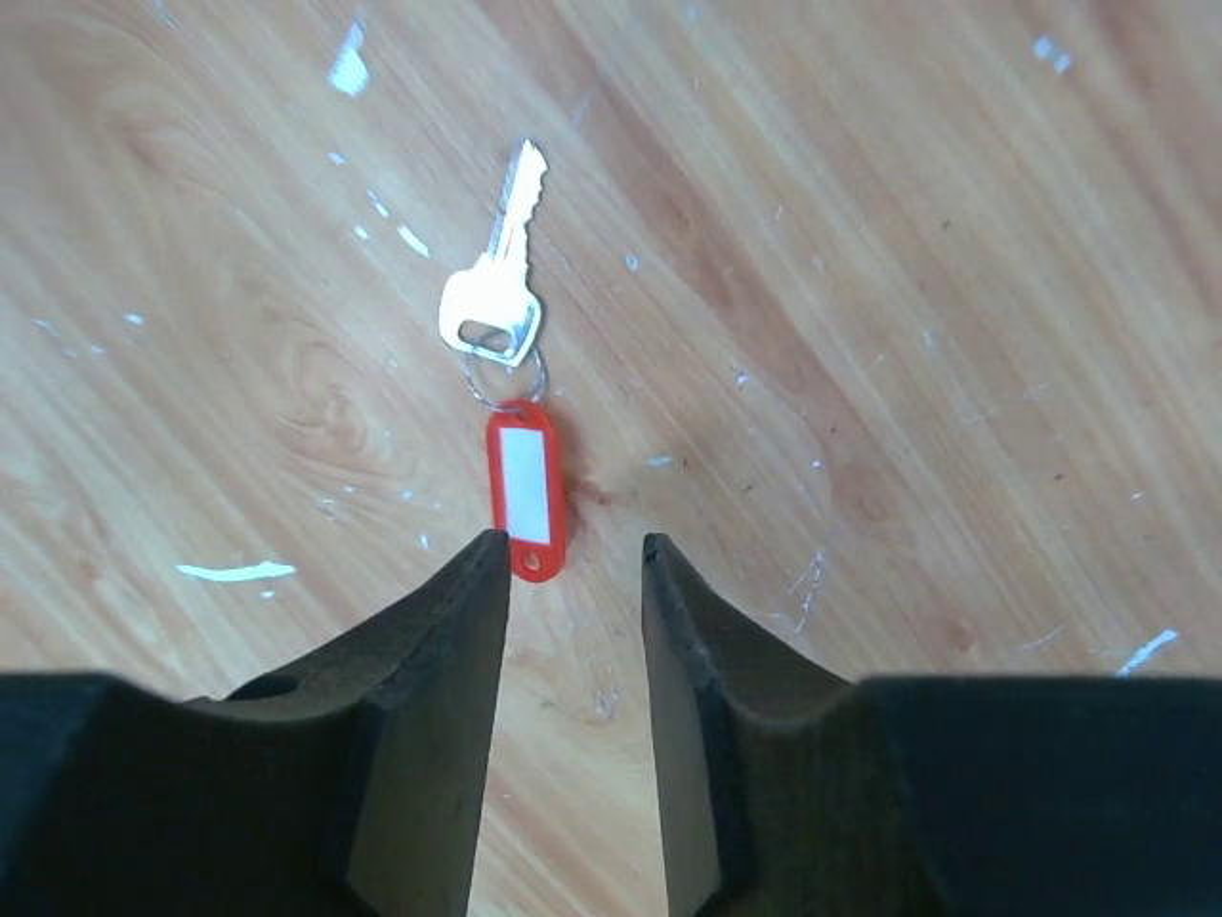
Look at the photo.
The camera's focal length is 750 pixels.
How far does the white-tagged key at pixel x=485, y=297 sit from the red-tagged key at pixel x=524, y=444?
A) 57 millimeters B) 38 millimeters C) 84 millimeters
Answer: B
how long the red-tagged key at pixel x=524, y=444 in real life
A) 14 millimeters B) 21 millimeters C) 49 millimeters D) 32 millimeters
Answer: C
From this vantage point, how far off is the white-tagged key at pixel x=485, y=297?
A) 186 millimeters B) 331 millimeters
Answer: A
